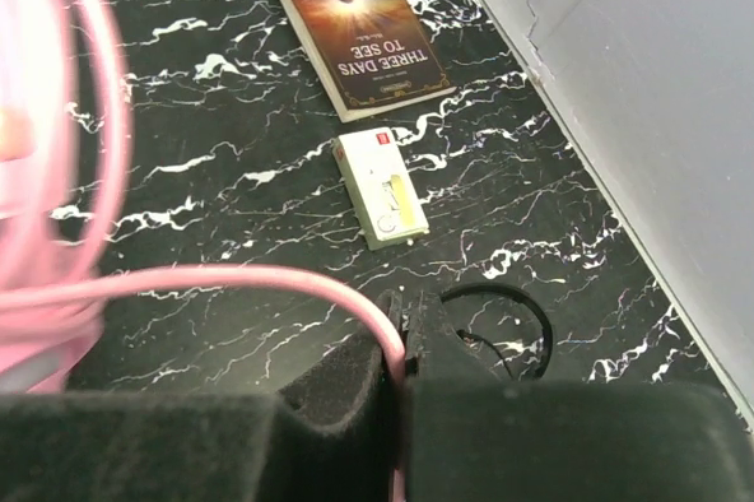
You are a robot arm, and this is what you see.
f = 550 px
Input: Which is further off, the book or the small white box?
Output: book
Input: Can you estimate how wide the small white box actually is in cm? Roughly is fine. Digits only.
Output: 6
Input: I'm curious how long the small white box is. Give it in cm. Roughly is fine. Digits only.
Output: 12
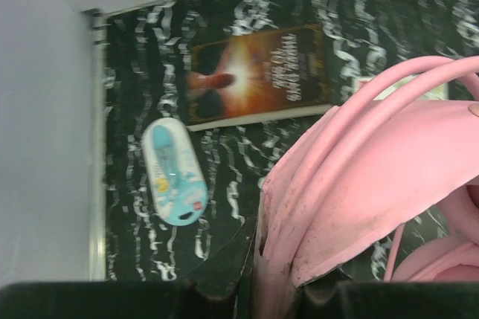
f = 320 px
Input: Can you estimate how wide the blue-and-white case actually is in cm? Roughly is fine. Digits only.
Output: 8
Input: I'm curious how long the blue-and-white case is. Give it in cm. Roughly is fine. Digits only.
Output: 17
